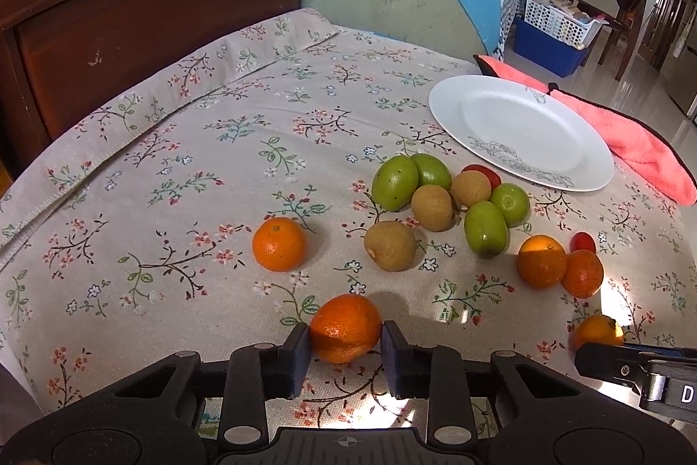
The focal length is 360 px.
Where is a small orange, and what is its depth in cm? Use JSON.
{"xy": [347, 325], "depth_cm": 14.2}
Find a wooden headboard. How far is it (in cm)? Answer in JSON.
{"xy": [79, 60], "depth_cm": 20.8}
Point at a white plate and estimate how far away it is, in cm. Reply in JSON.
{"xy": [507, 123], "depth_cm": 32.8}
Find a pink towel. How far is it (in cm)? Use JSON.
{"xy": [632, 140], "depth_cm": 31.7}
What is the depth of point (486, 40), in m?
0.441
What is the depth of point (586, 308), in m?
0.199
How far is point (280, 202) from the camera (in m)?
0.233
